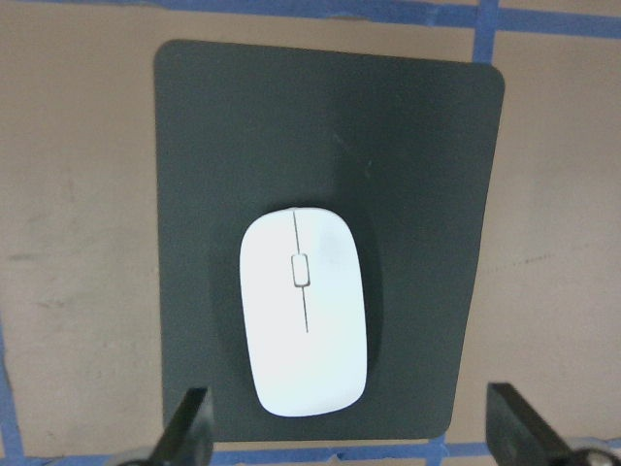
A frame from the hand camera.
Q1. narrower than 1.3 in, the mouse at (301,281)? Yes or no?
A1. No

